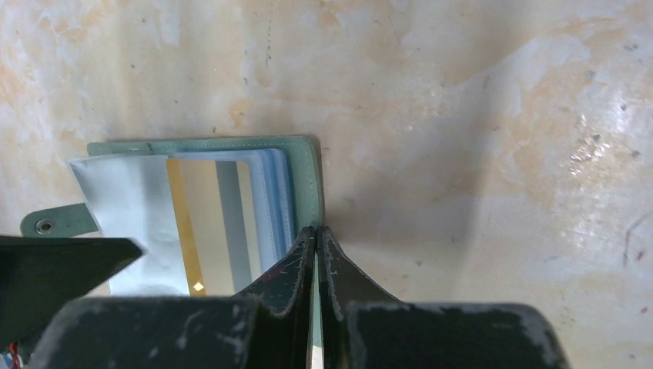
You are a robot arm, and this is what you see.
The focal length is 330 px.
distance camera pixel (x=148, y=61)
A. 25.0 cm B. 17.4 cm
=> B
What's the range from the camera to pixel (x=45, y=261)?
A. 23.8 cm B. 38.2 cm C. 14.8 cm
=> C
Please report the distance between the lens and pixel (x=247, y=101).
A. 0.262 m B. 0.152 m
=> B
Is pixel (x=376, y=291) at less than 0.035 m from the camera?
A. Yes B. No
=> B
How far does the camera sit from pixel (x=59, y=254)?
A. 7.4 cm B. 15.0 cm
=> B
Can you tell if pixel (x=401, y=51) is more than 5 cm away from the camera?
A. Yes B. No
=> A
